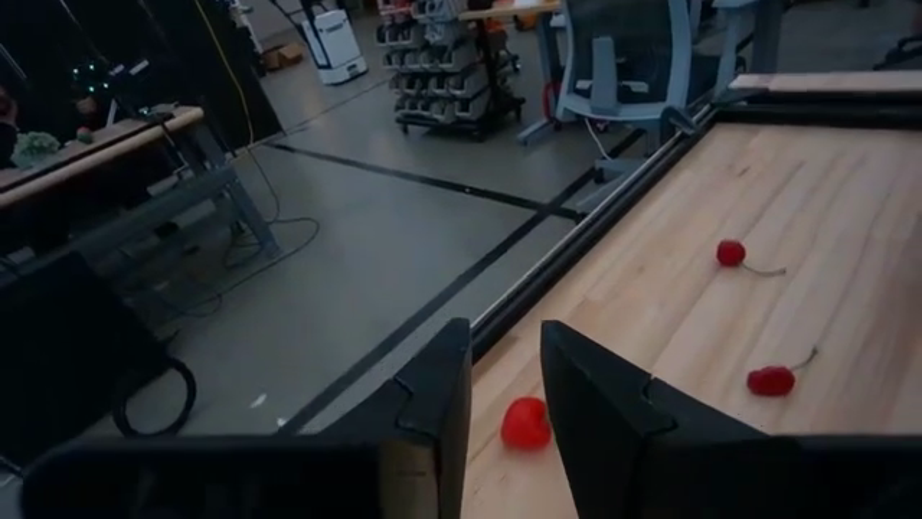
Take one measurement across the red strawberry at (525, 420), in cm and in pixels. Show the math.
Real size ≈ 4.0 cm
Edges: (525, 397), (525, 451)
Apparent size = 451 - 397 = 54 px
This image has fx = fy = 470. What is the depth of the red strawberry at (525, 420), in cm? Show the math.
Depth = focal length * real size / apparent size = 470 * 4.0 / 54 = 34.8 cm
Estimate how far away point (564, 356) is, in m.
0.088
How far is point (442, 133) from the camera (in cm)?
360.7
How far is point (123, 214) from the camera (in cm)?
222.9
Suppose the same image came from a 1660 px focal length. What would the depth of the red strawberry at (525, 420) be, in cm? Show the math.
Depth = focal length * real size / apparent size = 1660 * 4.0 / 54 = 123.0 cm
